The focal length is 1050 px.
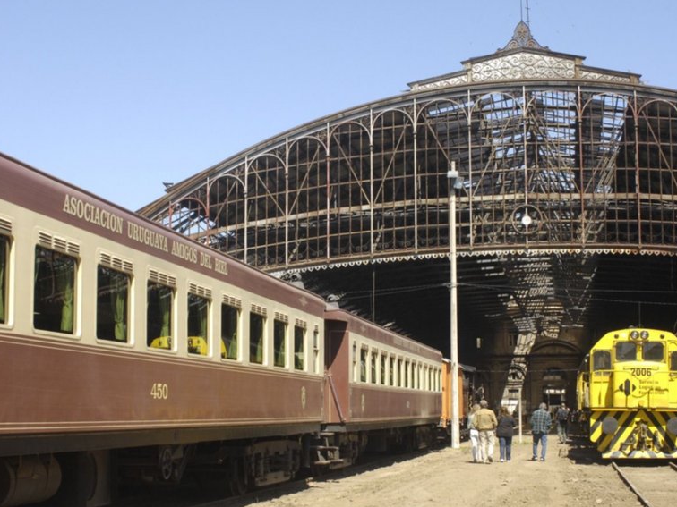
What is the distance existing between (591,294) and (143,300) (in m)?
48.1

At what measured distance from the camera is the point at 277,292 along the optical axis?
15.7 metres

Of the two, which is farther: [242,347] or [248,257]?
[248,257]

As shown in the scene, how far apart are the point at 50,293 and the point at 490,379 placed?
6367cm

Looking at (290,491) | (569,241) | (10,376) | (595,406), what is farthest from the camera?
(569,241)

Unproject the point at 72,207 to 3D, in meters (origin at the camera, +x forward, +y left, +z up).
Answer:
(9.76, 2.48, 0.43)

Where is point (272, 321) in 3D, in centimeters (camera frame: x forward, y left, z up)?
(1527, 96, -99)

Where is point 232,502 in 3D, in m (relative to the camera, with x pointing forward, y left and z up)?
(14.49, 1.47, -3.46)

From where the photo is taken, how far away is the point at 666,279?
2005 inches

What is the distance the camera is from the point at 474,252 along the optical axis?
42.8 metres

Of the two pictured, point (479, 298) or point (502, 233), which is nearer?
point (502, 233)

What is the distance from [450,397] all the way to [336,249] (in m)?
12.5

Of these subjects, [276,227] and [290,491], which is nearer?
[290,491]

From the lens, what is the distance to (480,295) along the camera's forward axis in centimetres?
5601

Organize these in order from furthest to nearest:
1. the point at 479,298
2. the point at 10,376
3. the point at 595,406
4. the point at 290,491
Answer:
the point at 479,298 > the point at 595,406 > the point at 290,491 > the point at 10,376

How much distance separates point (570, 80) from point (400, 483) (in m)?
29.1

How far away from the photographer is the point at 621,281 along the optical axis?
52.3 m

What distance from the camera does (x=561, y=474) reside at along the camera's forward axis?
21379 millimetres

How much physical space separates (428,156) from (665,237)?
11295mm

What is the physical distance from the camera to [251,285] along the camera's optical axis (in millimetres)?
14438

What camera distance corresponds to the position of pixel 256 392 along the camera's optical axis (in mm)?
14303

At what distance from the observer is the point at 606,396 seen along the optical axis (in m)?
23.9

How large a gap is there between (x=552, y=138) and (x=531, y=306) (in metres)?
20.0
